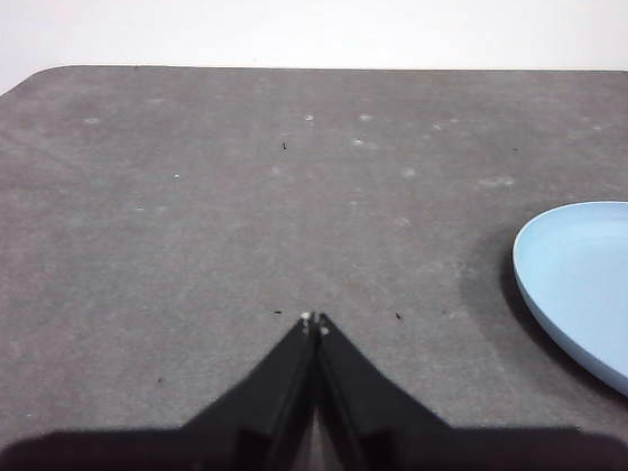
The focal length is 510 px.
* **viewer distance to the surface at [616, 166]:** 0.493 m
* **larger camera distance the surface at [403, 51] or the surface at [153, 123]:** the surface at [403, 51]
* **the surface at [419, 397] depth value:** 0.258 m
